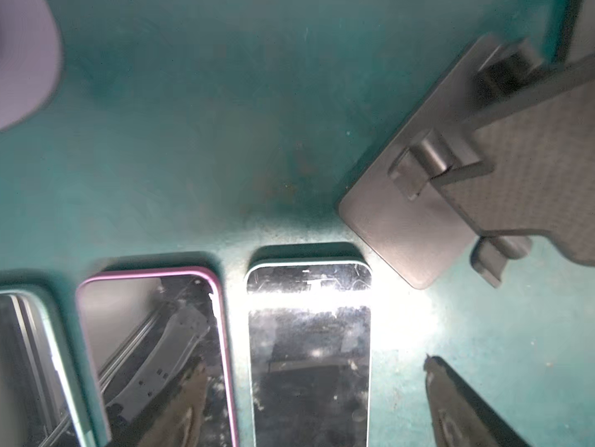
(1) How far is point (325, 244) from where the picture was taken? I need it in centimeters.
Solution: It's roughly 15.8 centimeters from the lens.
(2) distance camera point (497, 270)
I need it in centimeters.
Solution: About 11.9 centimeters.
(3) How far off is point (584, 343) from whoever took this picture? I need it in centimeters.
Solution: Its depth is about 17.4 centimeters.
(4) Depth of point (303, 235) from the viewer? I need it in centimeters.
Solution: Depth: 15.7 centimeters.
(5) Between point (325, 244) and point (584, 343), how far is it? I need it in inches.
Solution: Around 7.3 inches, point to point.
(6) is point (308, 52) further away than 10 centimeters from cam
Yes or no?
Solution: yes
